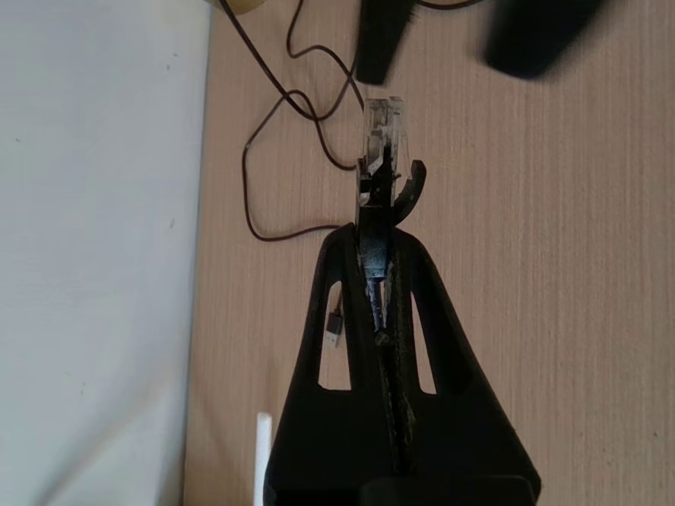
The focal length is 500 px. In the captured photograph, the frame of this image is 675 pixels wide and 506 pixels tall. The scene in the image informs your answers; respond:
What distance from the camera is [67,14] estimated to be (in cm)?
43.8

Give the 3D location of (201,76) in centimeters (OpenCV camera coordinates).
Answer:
(-15.0, -19.5, 54.6)

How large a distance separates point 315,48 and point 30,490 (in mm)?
495

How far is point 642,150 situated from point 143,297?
43.8 cm

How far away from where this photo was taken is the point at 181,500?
1.694 feet

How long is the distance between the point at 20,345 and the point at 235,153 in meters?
0.297

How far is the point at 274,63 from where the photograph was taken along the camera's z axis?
0.568m

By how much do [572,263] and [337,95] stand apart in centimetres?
28.3

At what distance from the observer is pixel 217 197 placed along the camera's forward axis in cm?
55.8

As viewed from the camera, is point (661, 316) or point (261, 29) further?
point (261, 29)

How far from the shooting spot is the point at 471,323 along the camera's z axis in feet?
1.283

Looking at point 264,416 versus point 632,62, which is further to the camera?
point 264,416

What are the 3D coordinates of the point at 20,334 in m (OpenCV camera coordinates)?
(-0.259, 0.067, 0.395)

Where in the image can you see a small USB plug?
[334, 329]

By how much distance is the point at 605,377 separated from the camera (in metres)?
0.332

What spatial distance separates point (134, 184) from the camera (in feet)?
1.574

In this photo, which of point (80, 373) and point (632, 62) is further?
point (80, 373)

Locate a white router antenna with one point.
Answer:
(263, 464)

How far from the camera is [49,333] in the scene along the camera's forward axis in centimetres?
41.3
